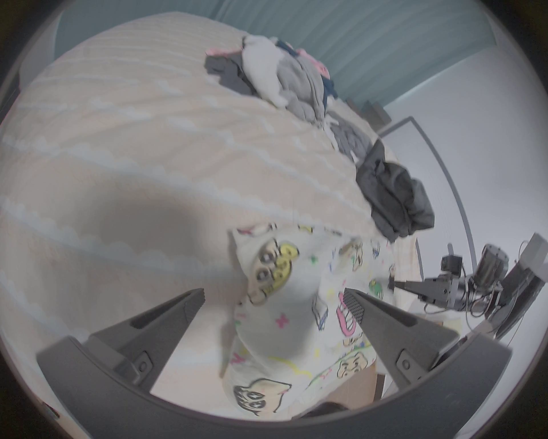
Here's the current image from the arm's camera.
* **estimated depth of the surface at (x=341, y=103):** 78.9 cm.
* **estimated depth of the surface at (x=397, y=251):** 46.0 cm.
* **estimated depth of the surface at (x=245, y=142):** 18.8 cm.
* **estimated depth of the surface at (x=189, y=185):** 13.0 cm.
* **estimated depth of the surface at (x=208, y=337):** 9.9 cm.
